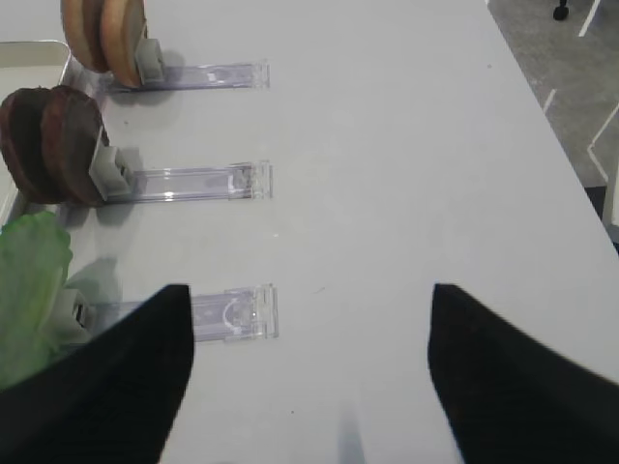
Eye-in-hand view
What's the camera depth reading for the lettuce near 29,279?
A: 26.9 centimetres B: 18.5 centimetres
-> A: 26.9 centimetres
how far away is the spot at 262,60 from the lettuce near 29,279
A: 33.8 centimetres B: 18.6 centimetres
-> A: 33.8 centimetres
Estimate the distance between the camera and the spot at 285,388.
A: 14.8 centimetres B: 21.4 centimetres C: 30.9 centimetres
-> C: 30.9 centimetres
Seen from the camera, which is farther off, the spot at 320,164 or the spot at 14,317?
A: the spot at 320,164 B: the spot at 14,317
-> A: the spot at 320,164
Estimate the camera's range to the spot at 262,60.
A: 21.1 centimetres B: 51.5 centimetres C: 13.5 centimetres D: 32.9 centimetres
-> B: 51.5 centimetres
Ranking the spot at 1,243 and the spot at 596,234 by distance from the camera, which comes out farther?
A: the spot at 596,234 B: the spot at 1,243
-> A: the spot at 596,234
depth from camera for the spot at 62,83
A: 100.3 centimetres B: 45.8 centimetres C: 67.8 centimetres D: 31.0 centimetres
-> B: 45.8 centimetres
